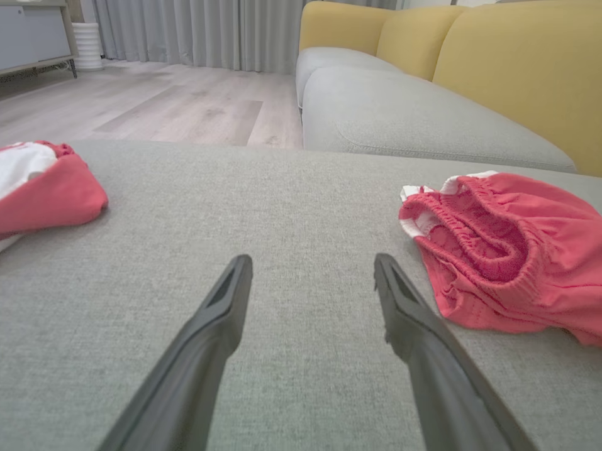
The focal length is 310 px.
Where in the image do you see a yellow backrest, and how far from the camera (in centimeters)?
(569, 75), 72.3 centimeters

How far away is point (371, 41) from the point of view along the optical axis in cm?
247.4

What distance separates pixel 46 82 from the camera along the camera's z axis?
7.320ft

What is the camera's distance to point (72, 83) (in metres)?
2.260

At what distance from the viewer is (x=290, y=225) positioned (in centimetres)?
24.3

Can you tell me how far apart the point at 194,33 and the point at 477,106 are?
3262 millimetres

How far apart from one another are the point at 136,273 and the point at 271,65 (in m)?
3.661

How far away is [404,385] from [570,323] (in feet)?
0.330

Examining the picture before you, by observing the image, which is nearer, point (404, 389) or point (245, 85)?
point (404, 389)

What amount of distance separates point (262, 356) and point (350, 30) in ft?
9.296

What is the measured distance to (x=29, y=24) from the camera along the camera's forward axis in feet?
6.251

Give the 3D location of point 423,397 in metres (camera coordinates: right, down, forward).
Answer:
(0.028, 0.040, 0.068)

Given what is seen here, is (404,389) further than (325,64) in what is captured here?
No

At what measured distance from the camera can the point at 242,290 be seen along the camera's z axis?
9.1 centimetres

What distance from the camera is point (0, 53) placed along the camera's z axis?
67.43 inches

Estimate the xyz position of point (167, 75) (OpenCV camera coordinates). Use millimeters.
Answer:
(-1158, -1307, 2749)

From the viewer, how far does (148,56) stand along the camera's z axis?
3.324 m

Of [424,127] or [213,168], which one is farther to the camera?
[424,127]
